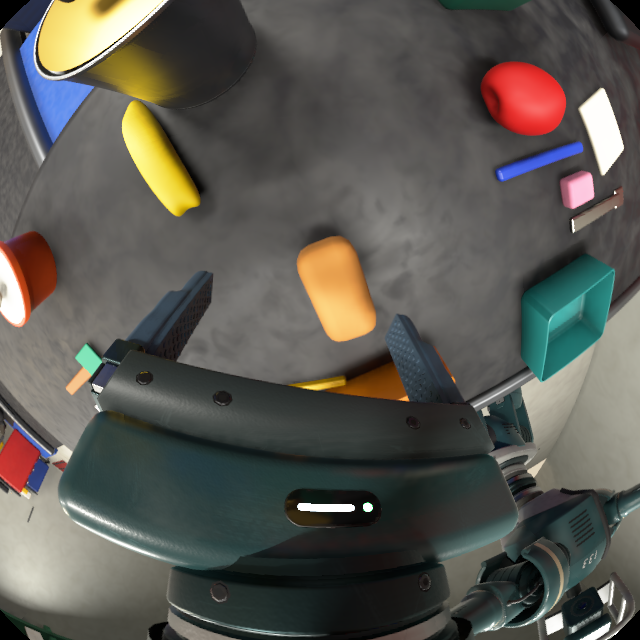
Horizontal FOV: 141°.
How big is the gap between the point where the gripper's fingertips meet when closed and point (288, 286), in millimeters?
58

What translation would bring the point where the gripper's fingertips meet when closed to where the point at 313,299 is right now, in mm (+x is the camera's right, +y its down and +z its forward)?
(5, -7, 26)

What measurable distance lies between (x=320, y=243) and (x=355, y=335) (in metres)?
0.072

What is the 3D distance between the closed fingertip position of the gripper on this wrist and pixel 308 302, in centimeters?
6.1

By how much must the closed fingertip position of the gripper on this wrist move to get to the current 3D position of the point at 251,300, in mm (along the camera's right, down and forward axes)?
(-48, -9, 57)

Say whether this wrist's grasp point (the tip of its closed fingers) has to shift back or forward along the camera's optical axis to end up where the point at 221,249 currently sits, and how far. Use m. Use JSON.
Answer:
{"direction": "forward", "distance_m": 0.033}

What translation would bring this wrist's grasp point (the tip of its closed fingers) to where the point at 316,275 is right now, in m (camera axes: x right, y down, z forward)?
(0.007, -0.021, 0.012)

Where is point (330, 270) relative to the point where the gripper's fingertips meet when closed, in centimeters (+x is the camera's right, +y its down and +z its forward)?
(1.6, -2.4, 1.0)

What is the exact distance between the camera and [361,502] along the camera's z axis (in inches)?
1.63

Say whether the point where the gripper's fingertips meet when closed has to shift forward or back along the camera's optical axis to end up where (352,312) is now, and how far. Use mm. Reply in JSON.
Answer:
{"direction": "forward", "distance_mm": 27}

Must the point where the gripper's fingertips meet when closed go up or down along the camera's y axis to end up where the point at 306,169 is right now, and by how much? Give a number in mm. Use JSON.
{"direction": "up", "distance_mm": 96}

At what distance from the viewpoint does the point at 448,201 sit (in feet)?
0.560

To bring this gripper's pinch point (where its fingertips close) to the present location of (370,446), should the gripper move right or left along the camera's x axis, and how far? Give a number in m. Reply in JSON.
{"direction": "right", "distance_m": 0.021}

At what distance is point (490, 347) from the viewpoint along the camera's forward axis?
0.253 metres

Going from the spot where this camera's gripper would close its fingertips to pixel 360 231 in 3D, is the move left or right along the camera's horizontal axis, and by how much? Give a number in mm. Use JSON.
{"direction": "right", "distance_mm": 39}

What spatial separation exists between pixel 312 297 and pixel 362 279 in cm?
3.6

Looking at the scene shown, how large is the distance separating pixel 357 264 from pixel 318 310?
0.139 ft

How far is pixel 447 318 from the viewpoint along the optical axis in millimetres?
228

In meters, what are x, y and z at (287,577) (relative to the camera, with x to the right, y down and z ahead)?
(-0.005, 0.038, 0.025)

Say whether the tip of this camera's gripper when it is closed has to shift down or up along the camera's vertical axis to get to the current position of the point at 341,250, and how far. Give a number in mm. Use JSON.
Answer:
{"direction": "up", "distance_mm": 36}
